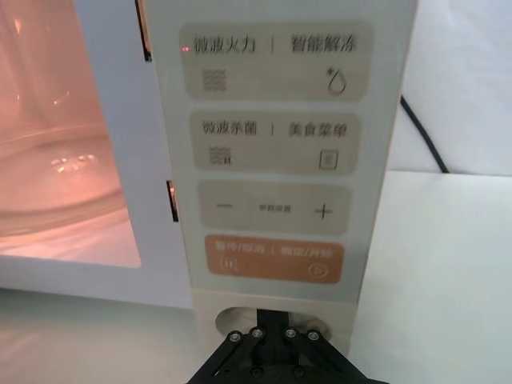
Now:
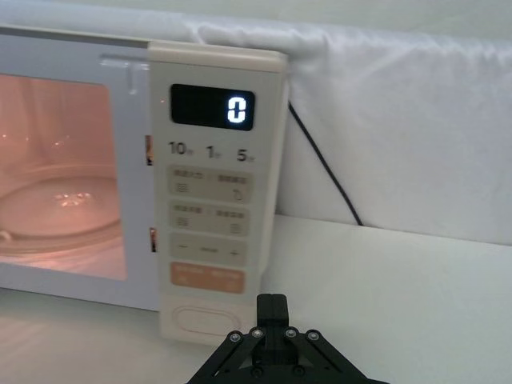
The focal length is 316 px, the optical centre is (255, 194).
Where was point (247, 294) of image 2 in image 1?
[346, 284]
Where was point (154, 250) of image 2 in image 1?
[175, 219]
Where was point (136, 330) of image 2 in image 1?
[166, 337]
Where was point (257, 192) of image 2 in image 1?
[379, 69]
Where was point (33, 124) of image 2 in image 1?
[22, 78]
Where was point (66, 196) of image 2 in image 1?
[64, 160]
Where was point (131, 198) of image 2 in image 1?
[119, 117]
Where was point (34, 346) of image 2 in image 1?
[23, 369]
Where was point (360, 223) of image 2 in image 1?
[445, 170]
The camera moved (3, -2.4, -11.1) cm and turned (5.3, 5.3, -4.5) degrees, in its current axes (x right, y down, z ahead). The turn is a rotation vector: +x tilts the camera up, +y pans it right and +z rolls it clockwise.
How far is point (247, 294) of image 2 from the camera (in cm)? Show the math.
In image 1: (346, 284)
Lens distortion: small
Without the rotation = (346, 284) rotated by (-5.3, -5.3, 4.5) degrees = (309, 320)
Parallax in x = 309 - 247 = 62 px
Pixels from centre = 309 - 255 = 54 px
Depth = (focal length * move right - pixels from centre * move ahead) / parallax = (316 * 3 - 54 * (-11.1)) / 62 = (948 - (-599.4)) / 62 = 1547.4 / 62 = 25.0 cm
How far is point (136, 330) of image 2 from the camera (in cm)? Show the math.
In image 1: (166, 337)
Lens distortion: small
Without the rotation = (166, 337) rotated by (-5.3, -5.3, 4.5) degrees = (115, 370)
Parallax in y = 370 - 330 = 40 px
Pixels from centre = 370 - 194 = 176 px
Depth = (focal length * move down - pixels from centre * move ahead) / parallax = (316 * (-2.4) - 176 * (-11.1)) / 40 = (-758.4 - (-1953.6)) / 40 = 1195.2 / 40 = 29.9 cm
